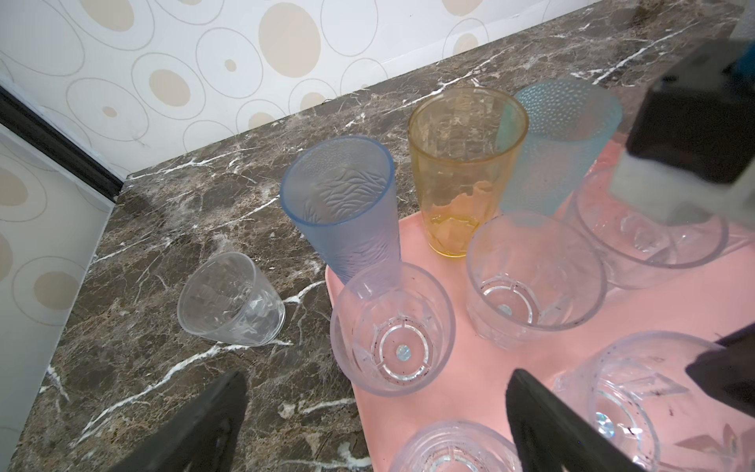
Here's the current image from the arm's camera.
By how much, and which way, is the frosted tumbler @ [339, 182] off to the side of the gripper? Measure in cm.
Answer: Estimate: 2.7 cm left.
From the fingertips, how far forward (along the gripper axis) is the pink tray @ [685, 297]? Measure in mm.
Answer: Around 117 mm to go.
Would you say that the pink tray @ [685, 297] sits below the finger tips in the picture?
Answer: No.
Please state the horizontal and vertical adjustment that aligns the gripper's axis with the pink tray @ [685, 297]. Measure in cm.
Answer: It's 27.0 cm right and 5.9 cm down in the gripper's frame.
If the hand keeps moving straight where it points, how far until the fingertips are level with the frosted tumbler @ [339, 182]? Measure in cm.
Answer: 15.7 cm.
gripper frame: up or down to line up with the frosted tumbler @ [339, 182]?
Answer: Move up.
